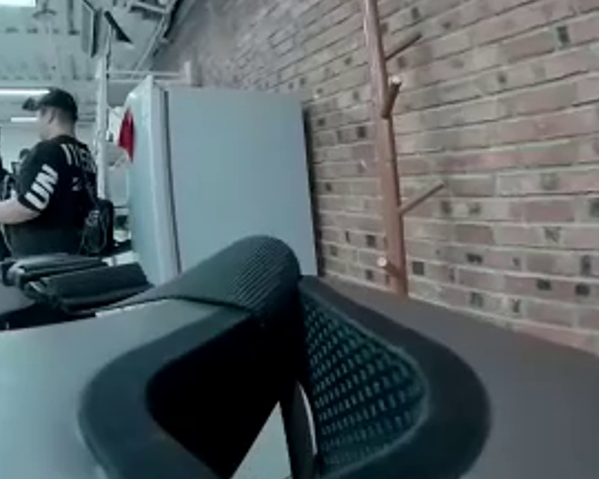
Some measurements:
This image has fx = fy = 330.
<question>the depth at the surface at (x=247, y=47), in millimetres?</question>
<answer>about 1473 mm</answer>
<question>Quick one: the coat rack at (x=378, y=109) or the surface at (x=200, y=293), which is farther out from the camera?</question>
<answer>the coat rack at (x=378, y=109)</answer>
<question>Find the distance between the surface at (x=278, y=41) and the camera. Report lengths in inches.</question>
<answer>about 49.1 in</answer>
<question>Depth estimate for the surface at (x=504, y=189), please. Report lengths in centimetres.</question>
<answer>about 68.4 cm</answer>
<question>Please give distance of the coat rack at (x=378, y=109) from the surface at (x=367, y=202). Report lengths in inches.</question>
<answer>about 21.1 in</answer>
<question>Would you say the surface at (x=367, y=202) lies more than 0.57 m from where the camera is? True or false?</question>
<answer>true</answer>
